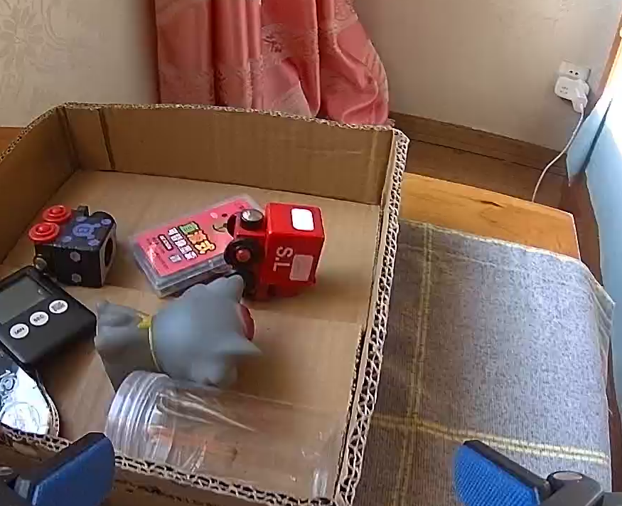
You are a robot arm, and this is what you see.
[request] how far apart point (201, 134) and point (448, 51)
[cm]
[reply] 112.3 centimeters.
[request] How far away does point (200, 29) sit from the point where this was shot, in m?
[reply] 0.792 meters.
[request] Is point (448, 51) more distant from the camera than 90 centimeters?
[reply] Yes.
